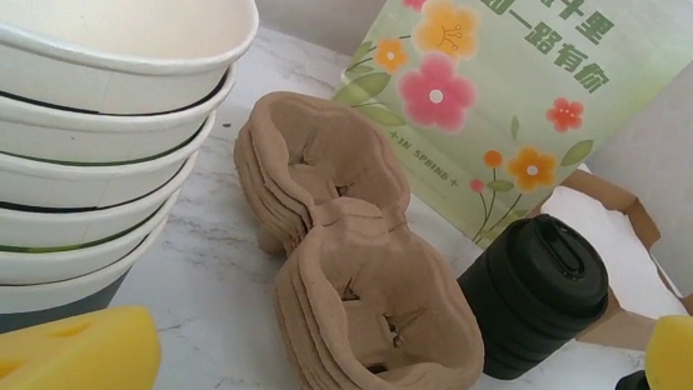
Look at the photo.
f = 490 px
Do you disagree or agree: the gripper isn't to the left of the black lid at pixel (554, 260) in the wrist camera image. Disagree
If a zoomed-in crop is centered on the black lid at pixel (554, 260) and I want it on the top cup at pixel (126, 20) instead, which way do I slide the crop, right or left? Left
